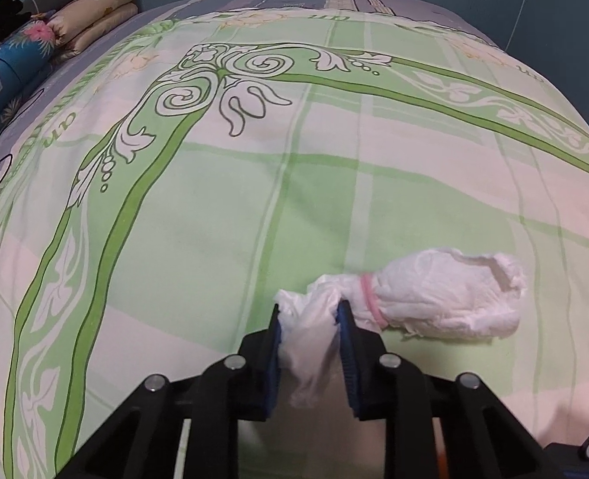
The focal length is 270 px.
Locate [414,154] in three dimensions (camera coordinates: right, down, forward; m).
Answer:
(0.079, -0.057, 0.158)

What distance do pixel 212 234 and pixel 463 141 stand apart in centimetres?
19.2

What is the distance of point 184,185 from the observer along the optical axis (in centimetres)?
15.4

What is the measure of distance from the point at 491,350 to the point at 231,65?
31.6 cm

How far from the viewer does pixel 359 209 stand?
139 mm

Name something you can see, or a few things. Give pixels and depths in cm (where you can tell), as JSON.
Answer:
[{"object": "green-and-cream patterned bedspread", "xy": [224, 220], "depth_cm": 14.0}, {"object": "pink rubber band", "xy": [372, 302]}]

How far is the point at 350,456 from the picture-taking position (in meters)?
0.085

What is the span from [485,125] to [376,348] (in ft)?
0.728

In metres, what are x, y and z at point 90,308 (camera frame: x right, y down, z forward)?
(-0.121, 0.039, 0.119)

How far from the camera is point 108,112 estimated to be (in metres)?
0.209

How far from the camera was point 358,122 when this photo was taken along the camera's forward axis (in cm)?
17.3

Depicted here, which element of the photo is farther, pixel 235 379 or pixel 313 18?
pixel 313 18

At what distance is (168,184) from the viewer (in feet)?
0.508

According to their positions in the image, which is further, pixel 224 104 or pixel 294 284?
pixel 224 104

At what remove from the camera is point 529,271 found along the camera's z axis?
4.54 inches

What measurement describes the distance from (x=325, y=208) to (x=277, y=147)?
55 mm

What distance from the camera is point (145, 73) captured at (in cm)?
24.7

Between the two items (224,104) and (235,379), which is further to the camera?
(224,104)
